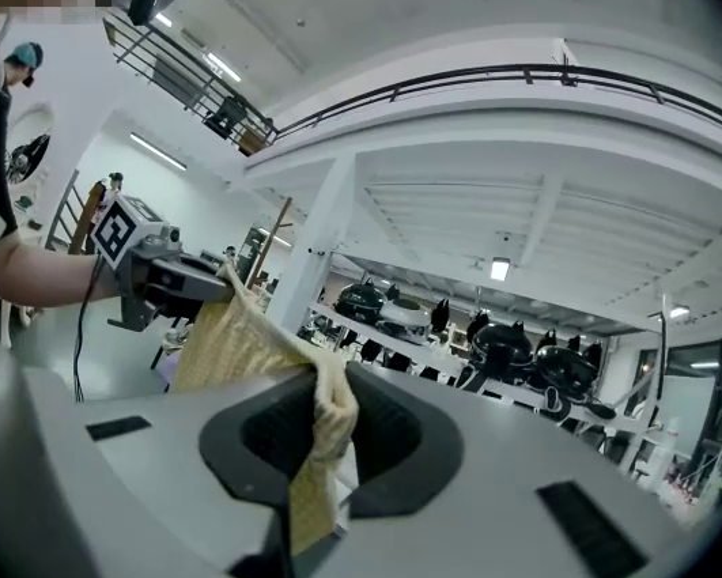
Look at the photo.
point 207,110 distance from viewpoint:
7 ft
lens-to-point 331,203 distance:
5 ft
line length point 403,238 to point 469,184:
6 ft
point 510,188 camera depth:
5 ft
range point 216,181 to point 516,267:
18 ft
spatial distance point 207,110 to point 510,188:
14 ft
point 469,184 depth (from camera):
5 ft
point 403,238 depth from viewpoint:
11 ft
